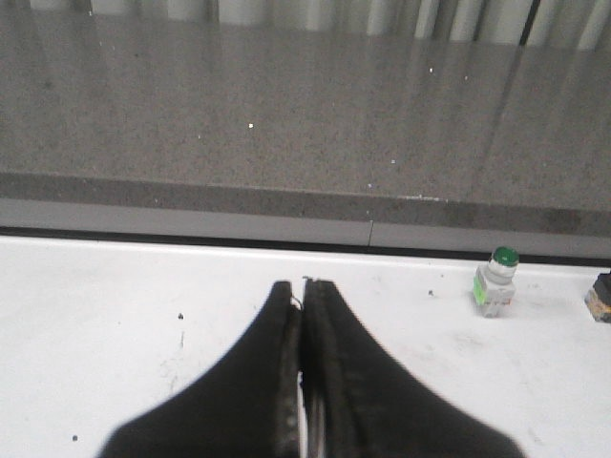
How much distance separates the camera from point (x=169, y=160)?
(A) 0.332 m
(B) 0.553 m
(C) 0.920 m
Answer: B
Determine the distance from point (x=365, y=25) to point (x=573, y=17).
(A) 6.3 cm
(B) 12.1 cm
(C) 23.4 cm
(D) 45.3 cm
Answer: D
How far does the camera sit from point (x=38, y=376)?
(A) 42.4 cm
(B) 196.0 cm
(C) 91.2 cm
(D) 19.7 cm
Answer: A
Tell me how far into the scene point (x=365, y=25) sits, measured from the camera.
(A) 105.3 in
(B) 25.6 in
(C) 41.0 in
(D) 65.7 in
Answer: C
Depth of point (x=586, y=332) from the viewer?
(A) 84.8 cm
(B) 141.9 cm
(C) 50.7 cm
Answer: C
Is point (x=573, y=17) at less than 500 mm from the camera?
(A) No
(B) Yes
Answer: A
